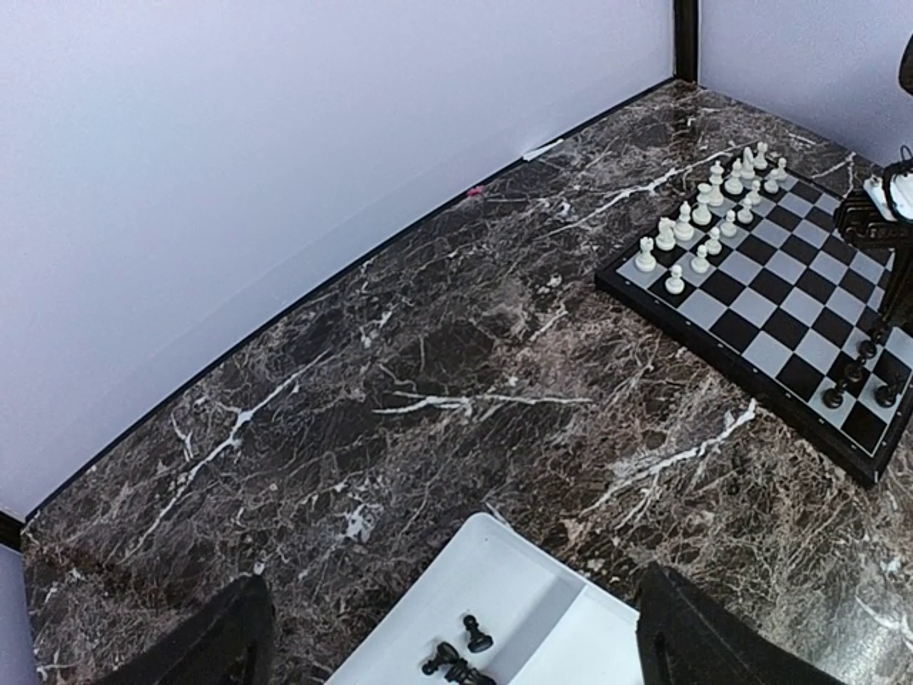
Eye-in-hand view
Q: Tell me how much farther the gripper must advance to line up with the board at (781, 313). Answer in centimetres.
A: about 24.8 centimetres
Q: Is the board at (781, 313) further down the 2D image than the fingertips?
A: no
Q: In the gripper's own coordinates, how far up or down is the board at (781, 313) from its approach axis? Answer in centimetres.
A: down: 2.4 centimetres
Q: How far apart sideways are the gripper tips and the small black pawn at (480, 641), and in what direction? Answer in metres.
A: right: 0.018 metres
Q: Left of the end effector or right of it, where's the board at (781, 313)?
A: right
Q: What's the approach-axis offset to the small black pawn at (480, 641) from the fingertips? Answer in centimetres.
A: about 10.0 centimetres
